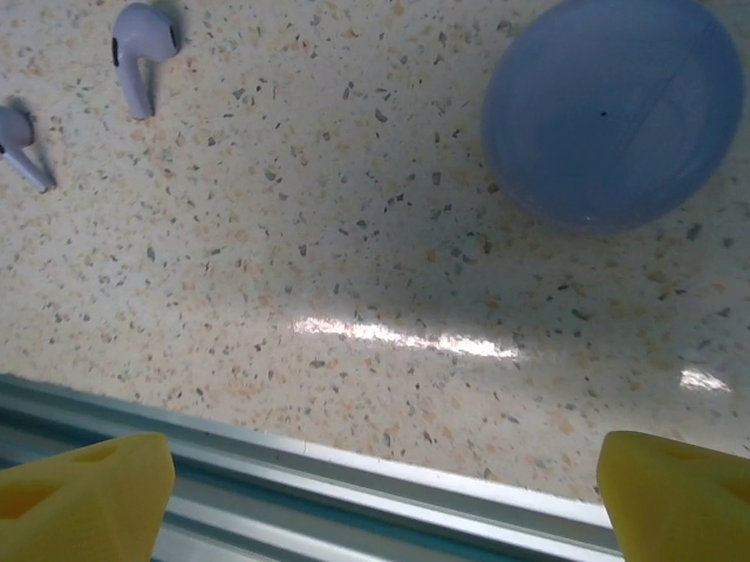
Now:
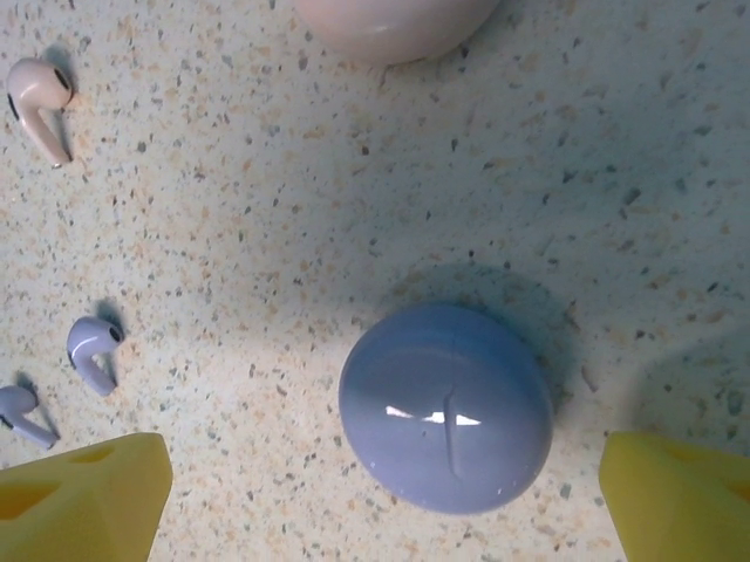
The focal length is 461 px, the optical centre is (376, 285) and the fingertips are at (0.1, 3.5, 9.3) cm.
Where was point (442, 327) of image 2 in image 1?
out of view
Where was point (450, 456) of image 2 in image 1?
[629, 144]
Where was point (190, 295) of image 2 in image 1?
out of view
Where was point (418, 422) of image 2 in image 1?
[601, 99]
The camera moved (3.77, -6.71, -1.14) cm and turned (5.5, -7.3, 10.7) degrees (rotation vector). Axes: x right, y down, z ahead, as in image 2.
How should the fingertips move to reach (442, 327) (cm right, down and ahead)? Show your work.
Same point in image 1: out of view, so can't triangulate
Estimated depth: about 9.9 cm
Right of the camera = (x - centre x) * depth / focal length = (442 - 376) * 9.9 / 461 = 1.4 cm
Down from the camera = (y - centre y) * depth / focal length = (327 - 285) * 9.9 / 461 = 0.9 cm
From the fingertips = (right, down, depth) - fingertips = (1.4, 0.9, 9.9) - (0.1, 3.5, 9.3) = (1.3, -2.6, 0.6) cm
Would the fingertips close on that exact spot? no
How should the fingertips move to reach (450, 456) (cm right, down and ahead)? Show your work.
Same point in image 1: (629, 144)
Lens distortion: small
Corrected for the turn = (629, 144) rotated by (-5.5, 7.3, -10.7) degrees = (673, 130)
Disparity in y = 130 - 456 = -326 px
Pixels from centre = 130 - 285 = -155 px
Depth = (focal length * move down - pixels from centre * move ahead) / disparity = (461 * (-6.71) - (-155) * (-1.14)) / (-326) = (-3093.31 - 176.7) / (-326) = -3270.01 / (-326) = 10.0 cm
Right of the camera = (x - centre x) * depth / focal length = (450 - 376) * 10.0 / 461 = 1.6 cm
Down from the camera = (y - centre y) * depth / focal length = (456 - 285) * 10.0 / 461 = 3.7 cm
From the fingertips = (right, down, depth) - fingertips = (1.6, 3.7, 10.0) - (0.1, 3.5, 9.3) = (1.5, 0.2, 0.7) cm
Would the fingertips close on that exact spot? maybe
